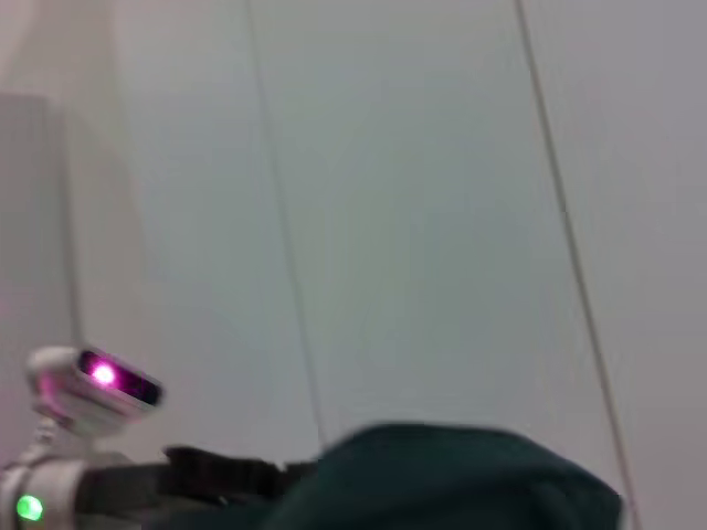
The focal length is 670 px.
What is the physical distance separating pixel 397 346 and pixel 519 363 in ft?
0.484

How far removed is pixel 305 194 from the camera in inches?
31.35

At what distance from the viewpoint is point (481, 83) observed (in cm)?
61.0

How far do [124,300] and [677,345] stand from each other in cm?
93.7

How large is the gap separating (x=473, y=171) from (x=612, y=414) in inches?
9.54

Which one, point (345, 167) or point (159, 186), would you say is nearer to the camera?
point (345, 167)

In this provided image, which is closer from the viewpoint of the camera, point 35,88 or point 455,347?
point 455,347

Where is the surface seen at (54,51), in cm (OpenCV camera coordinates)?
(-61.2, -43.2, 135.1)

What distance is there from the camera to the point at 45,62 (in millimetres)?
1391

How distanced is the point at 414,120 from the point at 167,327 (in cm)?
58.6

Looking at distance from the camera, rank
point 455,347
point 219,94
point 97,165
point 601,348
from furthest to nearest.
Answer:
point 97,165 → point 219,94 → point 455,347 → point 601,348

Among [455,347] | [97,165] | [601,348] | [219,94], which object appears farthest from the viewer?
[97,165]

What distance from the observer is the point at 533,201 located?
0.578 metres

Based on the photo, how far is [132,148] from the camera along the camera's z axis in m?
1.123

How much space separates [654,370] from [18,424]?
1102 mm

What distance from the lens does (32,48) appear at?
4.752ft

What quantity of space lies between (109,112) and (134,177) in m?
0.148

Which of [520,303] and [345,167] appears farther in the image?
[345,167]

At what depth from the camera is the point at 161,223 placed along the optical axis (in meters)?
1.057

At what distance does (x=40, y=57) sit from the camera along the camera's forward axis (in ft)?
4.631

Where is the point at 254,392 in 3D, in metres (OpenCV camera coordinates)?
(-0.141, 0.167, 0.891)

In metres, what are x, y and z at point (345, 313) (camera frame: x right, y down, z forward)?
(-0.018, 0.052, 0.756)

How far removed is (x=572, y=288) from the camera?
0.556 m
